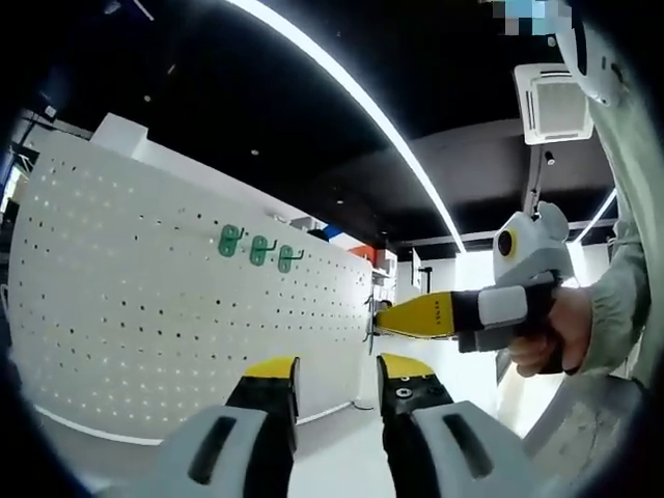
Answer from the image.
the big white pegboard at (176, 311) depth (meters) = 0.21
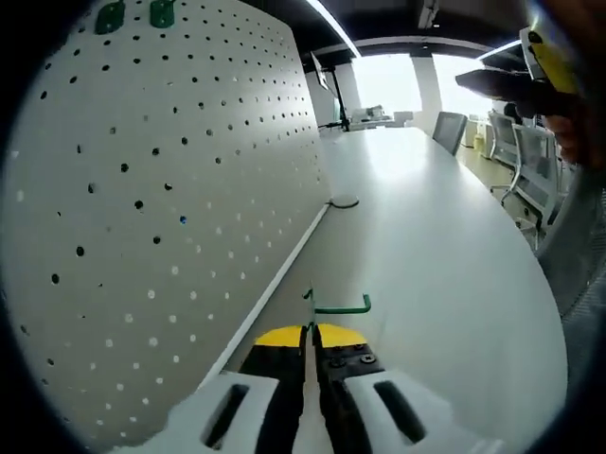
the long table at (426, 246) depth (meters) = 0.22
